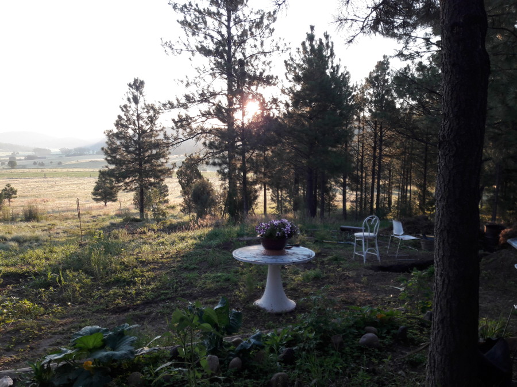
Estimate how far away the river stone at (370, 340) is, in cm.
431.4
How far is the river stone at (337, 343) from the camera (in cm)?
415.4
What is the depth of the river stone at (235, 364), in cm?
374.6
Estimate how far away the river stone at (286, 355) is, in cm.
386.2
